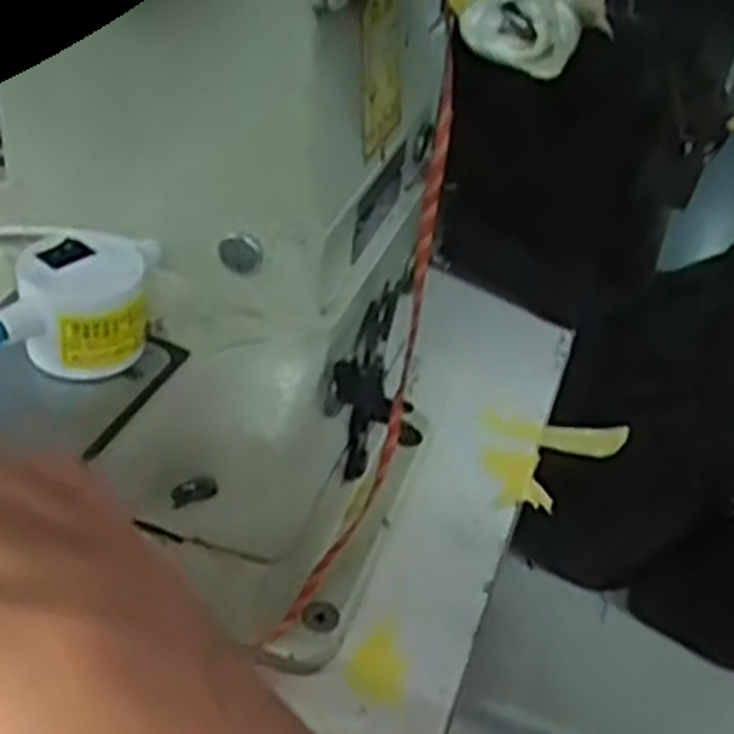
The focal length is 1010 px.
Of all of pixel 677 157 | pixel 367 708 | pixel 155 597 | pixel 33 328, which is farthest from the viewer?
pixel 677 157

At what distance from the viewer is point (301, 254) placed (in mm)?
323

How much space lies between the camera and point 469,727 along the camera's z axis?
0.649 metres

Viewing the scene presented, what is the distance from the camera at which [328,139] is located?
316 millimetres

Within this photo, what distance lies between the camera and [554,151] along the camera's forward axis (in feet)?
1.730

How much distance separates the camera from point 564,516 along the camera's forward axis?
0.675 m

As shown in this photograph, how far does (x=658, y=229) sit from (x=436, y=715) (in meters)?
0.291

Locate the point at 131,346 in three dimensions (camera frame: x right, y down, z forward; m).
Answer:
(-0.071, -0.006, 0.307)

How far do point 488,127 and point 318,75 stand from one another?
25.8cm

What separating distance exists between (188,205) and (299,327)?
0.054 metres

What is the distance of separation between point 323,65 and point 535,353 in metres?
0.331

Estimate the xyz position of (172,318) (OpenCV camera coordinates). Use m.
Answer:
(-0.064, -0.016, 0.335)

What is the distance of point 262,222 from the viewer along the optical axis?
32.2 cm

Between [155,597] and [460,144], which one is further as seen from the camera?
[460,144]

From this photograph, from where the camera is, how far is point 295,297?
0.332m

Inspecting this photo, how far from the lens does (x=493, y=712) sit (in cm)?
65.2

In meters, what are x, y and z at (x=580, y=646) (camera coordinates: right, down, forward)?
(0.143, 0.188, 0.679)

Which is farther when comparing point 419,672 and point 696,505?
point 696,505

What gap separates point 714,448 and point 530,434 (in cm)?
11.7

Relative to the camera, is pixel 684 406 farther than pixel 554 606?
No

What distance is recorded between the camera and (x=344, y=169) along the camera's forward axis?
13.00 inches

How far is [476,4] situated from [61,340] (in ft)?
0.488

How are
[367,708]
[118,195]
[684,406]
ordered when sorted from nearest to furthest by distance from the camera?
[118,195] < [367,708] < [684,406]
